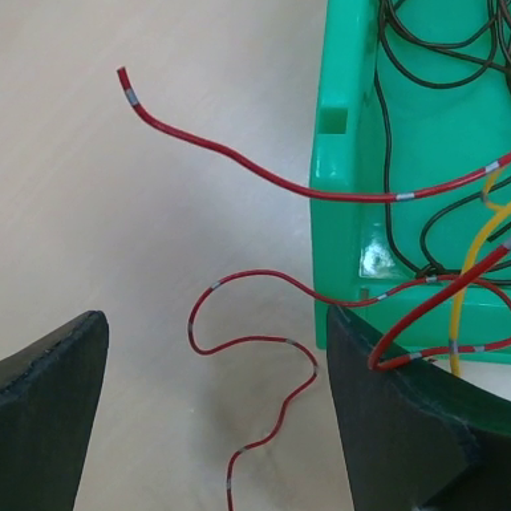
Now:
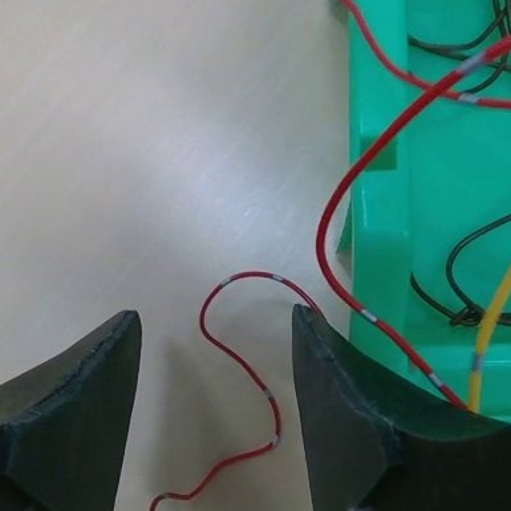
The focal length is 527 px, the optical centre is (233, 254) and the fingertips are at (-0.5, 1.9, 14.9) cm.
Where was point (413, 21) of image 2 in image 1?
[418, 22]
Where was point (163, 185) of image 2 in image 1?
[197, 155]
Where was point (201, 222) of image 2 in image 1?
[227, 185]
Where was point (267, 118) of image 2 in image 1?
[290, 99]
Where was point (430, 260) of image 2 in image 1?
[409, 226]
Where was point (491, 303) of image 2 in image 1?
[462, 269]
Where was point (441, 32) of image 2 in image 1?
[440, 32]
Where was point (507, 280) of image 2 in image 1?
[473, 247]
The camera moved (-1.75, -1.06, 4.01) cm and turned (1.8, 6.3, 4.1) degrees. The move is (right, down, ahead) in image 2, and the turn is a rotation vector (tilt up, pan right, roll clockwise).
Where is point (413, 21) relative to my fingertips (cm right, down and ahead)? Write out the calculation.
Match in image 1: (418, 22)
Lens distortion: small
Corrected for the turn = (418, 22) rotated by (-1.8, -6.3, -4.1) degrees = (338, 38)
Disparity in x = 338 - 413 = -75 px
Pixels from centre = 338 - 233 = 105 px
Depth = (focal length × move right - pixels from centre × move ahead) / disparity = (527 × (-1.75) - 105 × 4.01) / (-75) = (-922.25 - 421.05) / (-75) = -1343.3 / (-75) = 17.9 cm
Right of the camera = (x - centre x) × depth / focal length = (413 - 233) × 17.9 / 527 = 6.1 cm
Down from the camera = (y - centre y) × depth / focal length = (21 - 254) × 17.9 / 527 = -7.9 cm
From the fingertips = (right, down, depth) - fingertips = (6.1, -7.9, 17.9) - (-0.5, 1.9, 14.9) = (6.6, -9.8, 3.0) cm
Between the fingers? no
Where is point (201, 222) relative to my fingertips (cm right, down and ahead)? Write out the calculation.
Match in image 1: (227, 185)
Lens distortion: small
Corrected for the turn = (227, 185) rotated by (-1.8, -6.3, -4.1) degrees = (165, 204)
Disparity in x = 165 - 201 = -36 px
Pixels from centre = 165 - 233 = -68 px
Depth = (focal length × move right - pixels from centre × move ahead) / disparity = (527 × (-1.75) - (-68) × 4.01) / (-36) = (-922.25 - (-272.68)) / (-36) = -649.57 / (-36) = 18.0 cm
Right of the camera = (x - centre x) × depth / focal length = (201 - 233) × 18.0 / 527 = -1.1 cm
Down from the camera = (y - centre y) × depth / focal length = (222 - 254) × 18.0 / 527 = -1.1 cm
From the fingertips = (right, down, depth) - fingertips = (-1.1, -1.1, 18.0) - (-0.5, 1.9, 14.9) = (-0.6, -3.0, 3.1) cm
Between the fingers? no
